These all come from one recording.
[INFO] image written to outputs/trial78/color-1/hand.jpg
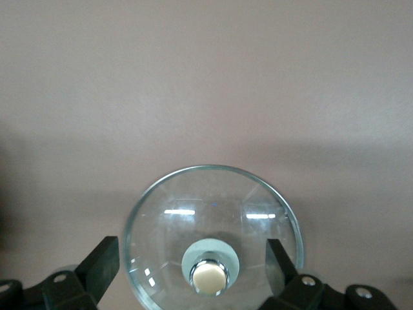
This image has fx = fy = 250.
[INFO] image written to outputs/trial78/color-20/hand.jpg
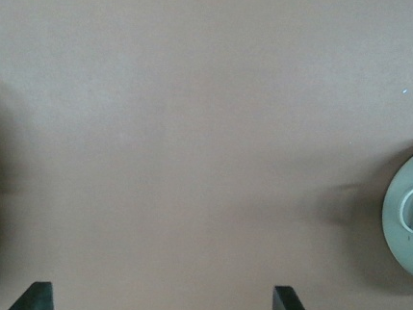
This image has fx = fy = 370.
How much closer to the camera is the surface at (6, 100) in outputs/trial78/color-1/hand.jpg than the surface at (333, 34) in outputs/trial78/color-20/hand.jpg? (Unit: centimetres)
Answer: 28.2 cm
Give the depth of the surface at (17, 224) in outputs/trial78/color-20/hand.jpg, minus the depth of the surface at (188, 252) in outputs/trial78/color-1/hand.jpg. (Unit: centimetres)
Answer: 31.3 cm
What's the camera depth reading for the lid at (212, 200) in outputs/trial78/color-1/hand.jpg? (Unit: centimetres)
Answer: About 32.8 cm
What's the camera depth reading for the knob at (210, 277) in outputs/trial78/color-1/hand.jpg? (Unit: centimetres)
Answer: About 28.0 cm
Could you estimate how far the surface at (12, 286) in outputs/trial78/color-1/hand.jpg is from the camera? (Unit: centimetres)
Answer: About 9.7 cm
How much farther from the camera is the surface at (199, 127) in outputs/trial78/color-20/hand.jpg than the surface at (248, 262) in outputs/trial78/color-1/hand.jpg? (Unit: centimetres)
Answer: 28.2 cm
